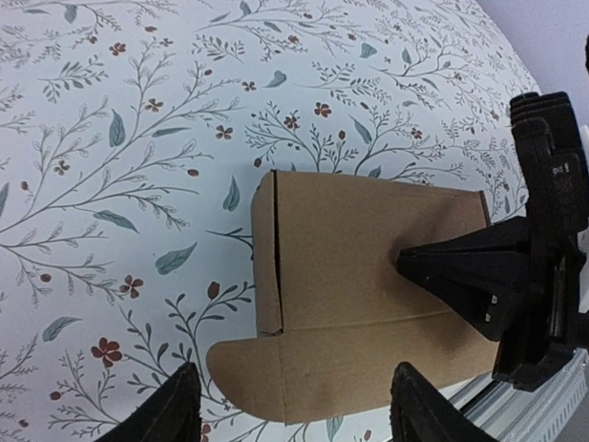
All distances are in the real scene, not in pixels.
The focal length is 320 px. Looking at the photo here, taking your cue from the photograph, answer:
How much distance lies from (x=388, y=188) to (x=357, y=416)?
0.165m

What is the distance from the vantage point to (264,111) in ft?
0.854

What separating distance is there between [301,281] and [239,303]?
58mm

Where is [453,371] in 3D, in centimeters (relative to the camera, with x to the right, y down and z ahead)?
(10.3, 9.8, 17.9)

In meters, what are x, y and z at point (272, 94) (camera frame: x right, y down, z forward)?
(-0.019, -0.110, 0.269)

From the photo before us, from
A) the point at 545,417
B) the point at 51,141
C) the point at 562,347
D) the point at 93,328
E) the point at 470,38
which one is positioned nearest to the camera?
the point at 562,347

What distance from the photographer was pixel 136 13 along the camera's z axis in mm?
254

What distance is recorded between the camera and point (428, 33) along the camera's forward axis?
15.51 inches

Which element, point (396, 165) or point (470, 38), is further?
point (470, 38)

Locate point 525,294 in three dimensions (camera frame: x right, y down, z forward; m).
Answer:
(0.105, 0.034, 0.120)

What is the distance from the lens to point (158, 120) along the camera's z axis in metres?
0.229

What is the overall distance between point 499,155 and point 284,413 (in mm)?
382

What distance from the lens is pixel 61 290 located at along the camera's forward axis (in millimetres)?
172

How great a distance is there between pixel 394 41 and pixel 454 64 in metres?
0.107

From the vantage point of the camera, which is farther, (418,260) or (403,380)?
(418,260)

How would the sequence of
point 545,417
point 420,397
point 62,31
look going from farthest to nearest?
point 545,417 > point 62,31 > point 420,397

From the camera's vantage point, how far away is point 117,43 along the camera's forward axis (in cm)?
23.8

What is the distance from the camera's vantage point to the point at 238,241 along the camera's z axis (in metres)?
0.221

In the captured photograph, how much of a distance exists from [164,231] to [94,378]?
11.0 cm

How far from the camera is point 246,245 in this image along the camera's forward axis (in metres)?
0.221

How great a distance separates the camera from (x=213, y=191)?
22.6cm

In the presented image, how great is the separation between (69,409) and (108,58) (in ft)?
0.906

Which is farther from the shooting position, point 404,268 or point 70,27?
point 70,27
